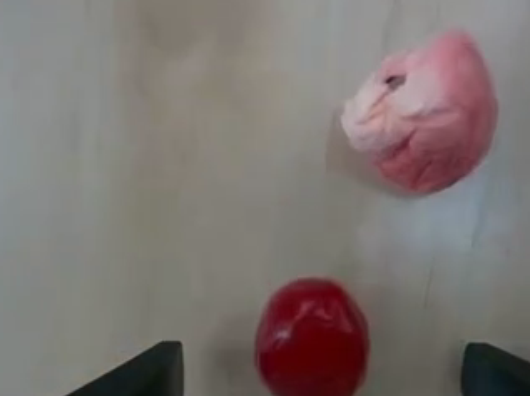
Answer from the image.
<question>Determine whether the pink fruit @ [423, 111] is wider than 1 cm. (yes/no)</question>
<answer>Yes</answer>
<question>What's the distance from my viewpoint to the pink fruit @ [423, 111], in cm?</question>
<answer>9</answer>
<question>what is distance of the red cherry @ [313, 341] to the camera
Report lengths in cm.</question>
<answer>10</answer>
